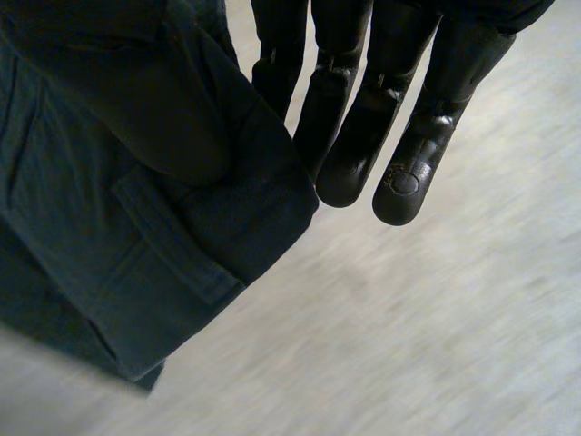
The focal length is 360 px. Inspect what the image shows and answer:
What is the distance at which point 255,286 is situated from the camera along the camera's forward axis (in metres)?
0.518

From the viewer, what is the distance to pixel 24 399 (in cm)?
43.5

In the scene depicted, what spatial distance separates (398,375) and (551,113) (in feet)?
1.988

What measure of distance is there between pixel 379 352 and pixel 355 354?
0.037 metres

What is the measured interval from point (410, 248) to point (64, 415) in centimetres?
53.3

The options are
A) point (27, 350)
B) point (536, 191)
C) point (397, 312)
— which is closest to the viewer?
point (27, 350)

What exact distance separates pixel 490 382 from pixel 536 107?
1.759 ft

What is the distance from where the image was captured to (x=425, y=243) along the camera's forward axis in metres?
0.586

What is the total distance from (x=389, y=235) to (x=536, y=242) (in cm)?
28.0

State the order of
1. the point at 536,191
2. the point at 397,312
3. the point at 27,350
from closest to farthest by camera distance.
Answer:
the point at 27,350, the point at 397,312, the point at 536,191

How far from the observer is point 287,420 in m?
0.481

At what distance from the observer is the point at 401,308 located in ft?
1.806

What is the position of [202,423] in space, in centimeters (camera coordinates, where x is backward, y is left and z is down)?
(-46.2, 11.0, 27.2)

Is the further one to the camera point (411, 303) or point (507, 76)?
point (507, 76)

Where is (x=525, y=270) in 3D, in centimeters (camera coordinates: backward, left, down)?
(-60.9, -40.9, 9.5)

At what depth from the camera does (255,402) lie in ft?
1.574

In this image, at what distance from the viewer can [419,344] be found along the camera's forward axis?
0.541 metres

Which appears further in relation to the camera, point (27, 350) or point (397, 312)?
point (397, 312)

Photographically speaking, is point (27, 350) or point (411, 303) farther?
point (411, 303)

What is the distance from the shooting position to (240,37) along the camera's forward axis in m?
0.626

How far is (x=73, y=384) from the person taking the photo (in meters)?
0.447

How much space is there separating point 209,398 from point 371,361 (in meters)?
0.235

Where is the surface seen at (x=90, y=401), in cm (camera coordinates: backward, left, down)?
(-44.6, 24.8, 23.6)
